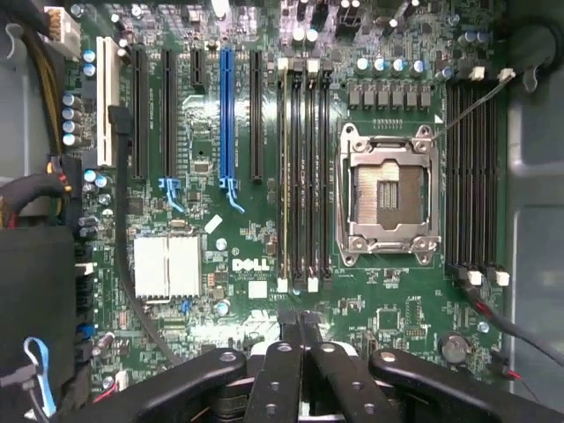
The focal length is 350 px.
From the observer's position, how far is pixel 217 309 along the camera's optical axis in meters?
0.251

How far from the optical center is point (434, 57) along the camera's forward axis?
254 mm

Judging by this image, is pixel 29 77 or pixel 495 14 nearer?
pixel 29 77

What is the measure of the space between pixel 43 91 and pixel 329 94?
0.637 ft

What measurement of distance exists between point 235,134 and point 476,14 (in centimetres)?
20.0

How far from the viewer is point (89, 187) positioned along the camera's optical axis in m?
0.234

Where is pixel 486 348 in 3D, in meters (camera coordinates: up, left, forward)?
(-0.101, -0.157, 0.261)

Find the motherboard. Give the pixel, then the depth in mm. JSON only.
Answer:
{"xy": [211, 256], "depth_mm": 250}

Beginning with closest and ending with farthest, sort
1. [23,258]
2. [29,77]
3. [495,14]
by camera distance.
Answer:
1. [23,258]
2. [29,77]
3. [495,14]

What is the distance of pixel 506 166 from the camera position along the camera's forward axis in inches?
10.19

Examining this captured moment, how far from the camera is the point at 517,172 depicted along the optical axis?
0.822 ft

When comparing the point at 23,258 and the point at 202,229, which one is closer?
the point at 23,258

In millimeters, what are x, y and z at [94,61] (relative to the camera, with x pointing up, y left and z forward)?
(107, 129, 237)

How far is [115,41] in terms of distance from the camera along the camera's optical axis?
0.800 feet

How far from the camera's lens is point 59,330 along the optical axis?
20.6 centimetres

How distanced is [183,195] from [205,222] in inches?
0.99

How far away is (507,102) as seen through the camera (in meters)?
0.257

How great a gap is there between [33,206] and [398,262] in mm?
247
